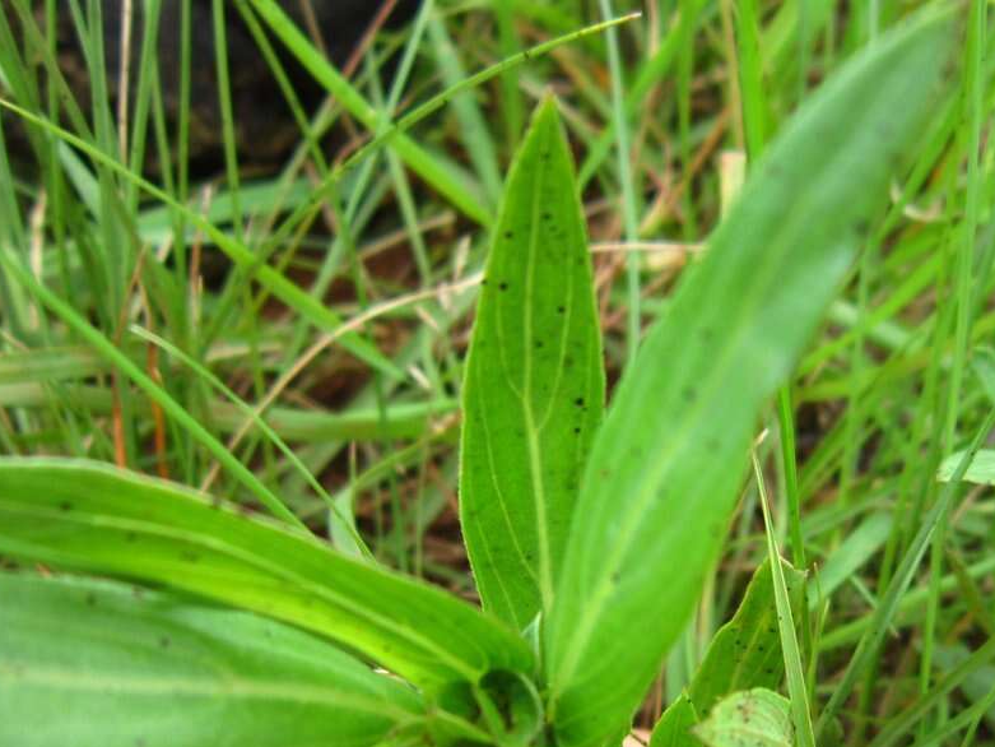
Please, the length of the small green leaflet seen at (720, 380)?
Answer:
Roughly 70 mm.
